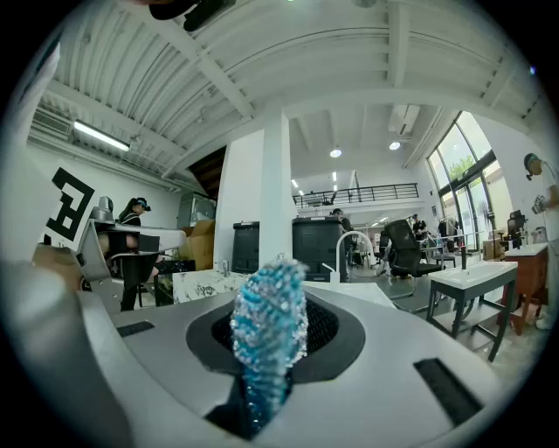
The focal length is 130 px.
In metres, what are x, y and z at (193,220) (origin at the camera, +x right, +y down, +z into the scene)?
(-1.545, -0.034, 2.137)

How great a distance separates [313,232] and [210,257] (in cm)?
139.8

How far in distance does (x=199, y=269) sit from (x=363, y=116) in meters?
6.116

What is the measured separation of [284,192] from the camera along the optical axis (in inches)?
44.46

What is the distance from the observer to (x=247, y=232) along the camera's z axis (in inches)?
60.12

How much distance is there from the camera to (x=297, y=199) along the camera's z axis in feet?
21.990

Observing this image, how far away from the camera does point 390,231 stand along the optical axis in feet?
4.391

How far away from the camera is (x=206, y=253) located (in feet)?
5.368

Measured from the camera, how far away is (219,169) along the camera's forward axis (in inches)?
100.61

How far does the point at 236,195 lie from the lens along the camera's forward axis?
1.950 m

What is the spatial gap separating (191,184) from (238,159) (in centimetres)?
214.1

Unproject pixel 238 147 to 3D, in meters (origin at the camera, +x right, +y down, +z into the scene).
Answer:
(-0.697, -1.260, 2.009)

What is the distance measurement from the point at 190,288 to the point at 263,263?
0.583 m

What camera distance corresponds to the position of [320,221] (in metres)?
1.223

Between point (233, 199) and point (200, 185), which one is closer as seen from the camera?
point (233, 199)

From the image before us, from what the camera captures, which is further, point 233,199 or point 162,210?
point 162,210

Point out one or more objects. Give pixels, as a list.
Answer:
- sparkly blue scrubber (266, 325)

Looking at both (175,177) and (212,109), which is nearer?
(212,109)
